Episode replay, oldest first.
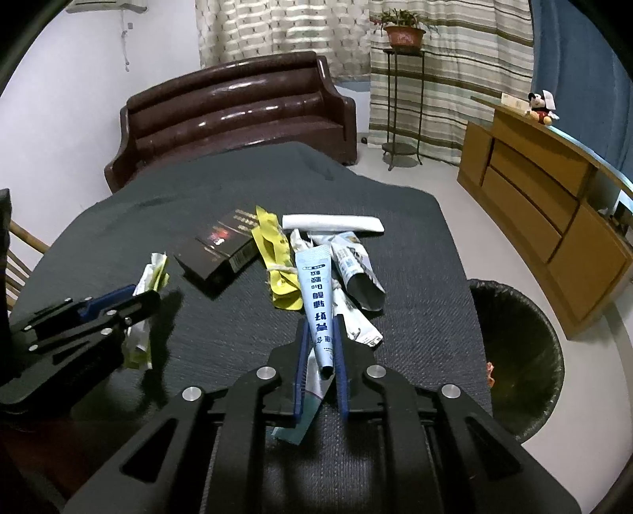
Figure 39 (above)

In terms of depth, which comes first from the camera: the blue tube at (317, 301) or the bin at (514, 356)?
Comparing the blue tube at (317, 301) and the bin at (514, 356), the smaller distance from the camera belongs to the blue tube.
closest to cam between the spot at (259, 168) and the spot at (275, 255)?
Comparing the spot at (259, 168) and the spot at (275, 255), the smaller distance from the camera belongs to the spot at (275, 255).
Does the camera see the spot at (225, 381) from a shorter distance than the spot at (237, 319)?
yep
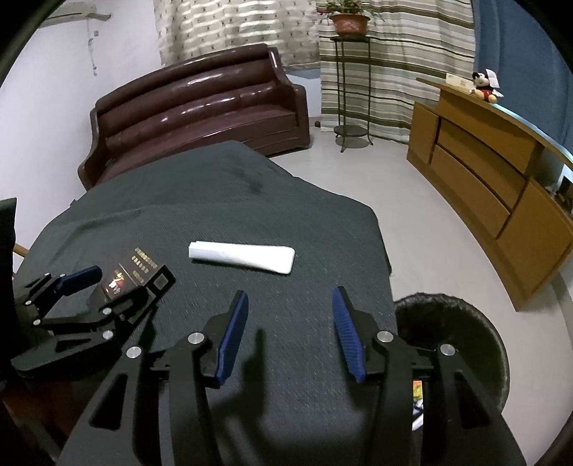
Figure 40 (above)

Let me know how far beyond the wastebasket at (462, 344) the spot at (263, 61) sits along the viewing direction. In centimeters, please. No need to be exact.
The depth of the spot at (263, 61) exceeds that of the wastebasket at (462, 344) by 125 centimeters.
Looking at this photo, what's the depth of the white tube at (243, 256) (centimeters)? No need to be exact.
Relative to the camera, the white tube at (243, 256) sits at a depth of 17 centimeters.
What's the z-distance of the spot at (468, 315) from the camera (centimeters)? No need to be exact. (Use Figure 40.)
The depth of the spot at (468, 315) is 22 centimeters.
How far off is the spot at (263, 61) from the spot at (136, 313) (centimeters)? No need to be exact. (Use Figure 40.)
The distance from the spot at (136, 313) to the spot at (263, 61) is 215 centimeters.
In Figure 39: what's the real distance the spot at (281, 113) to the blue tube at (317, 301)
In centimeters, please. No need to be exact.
In the real scene, the spot at (281, 113) and the blue tube at (317, 301) are separated by 198 centimeters, point to point.
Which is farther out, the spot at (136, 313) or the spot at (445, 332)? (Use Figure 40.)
Given the spot at (136, 313) and the spot at (445, 332), the farther one from the lens is the spot at (445, 332).
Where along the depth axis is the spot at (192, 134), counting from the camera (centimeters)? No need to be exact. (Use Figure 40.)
Measured from the camera, the spot at (192, 134) is 135 centimeters away.
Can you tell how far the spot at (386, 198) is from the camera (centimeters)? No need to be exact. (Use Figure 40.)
The distance from the camera to the spot at (386, 198) is 115 centimeters.
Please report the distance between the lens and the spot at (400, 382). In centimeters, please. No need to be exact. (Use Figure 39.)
The spot at (400, 382) appears at a camera distance of 7 centimeters.
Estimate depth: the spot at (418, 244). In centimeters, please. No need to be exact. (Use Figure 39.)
The camera sees the spot at (418, 244) at a depth of 21 centimeters.
